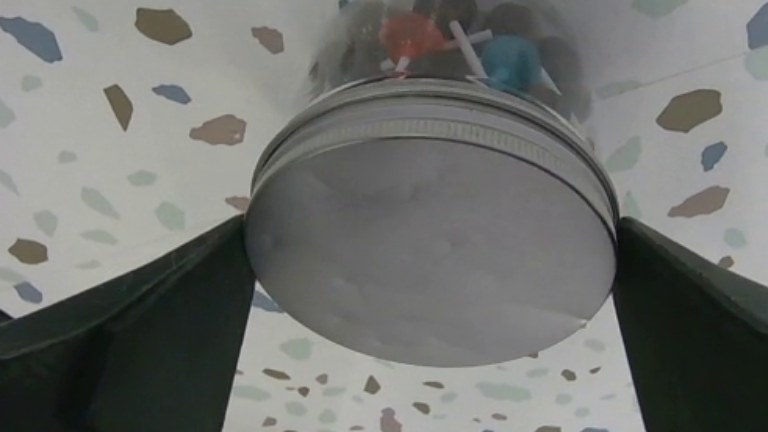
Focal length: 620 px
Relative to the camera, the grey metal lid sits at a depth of 13 centimeters.
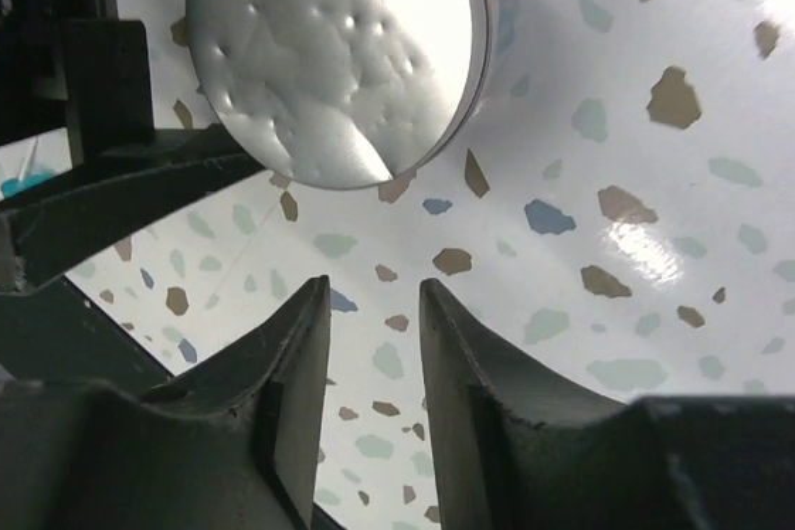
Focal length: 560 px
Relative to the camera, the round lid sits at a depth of 14 centimeters.
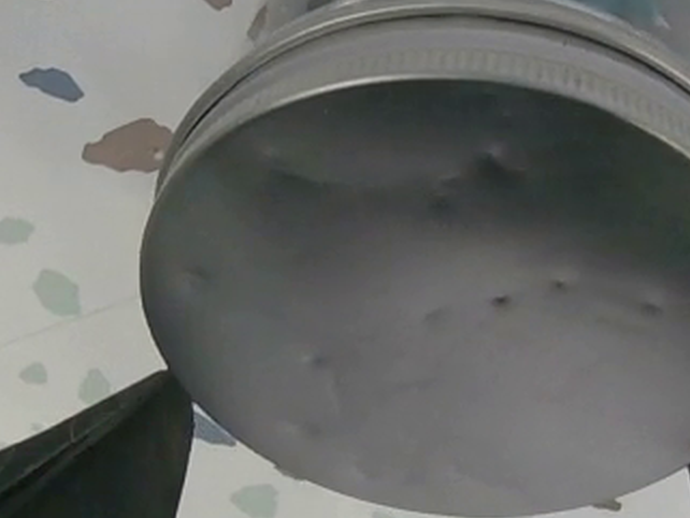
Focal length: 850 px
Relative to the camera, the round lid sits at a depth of 10 centimeters.
